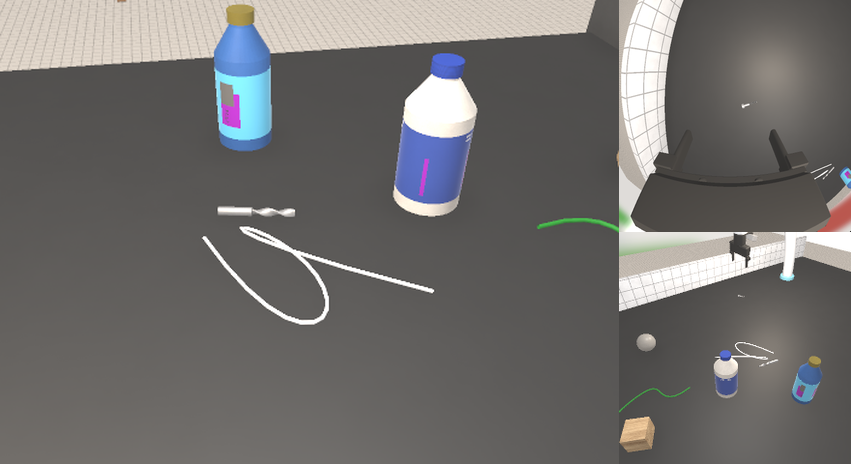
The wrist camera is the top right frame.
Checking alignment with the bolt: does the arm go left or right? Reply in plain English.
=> With respect to the fingers, the bolt is located on the right.
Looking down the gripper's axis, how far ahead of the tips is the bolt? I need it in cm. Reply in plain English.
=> Moving straight along its axis, the tool tip reaches the level of the bolt after 15.6 cm.
